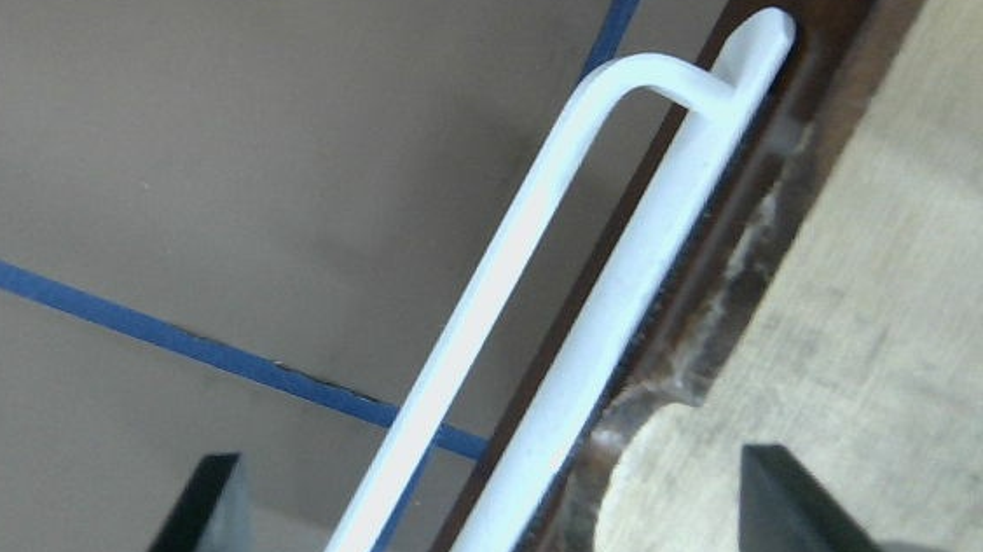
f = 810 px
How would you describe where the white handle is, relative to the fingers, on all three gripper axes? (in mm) Right 53 millimeters / up 73 millimeters / forward 25 millimeters.
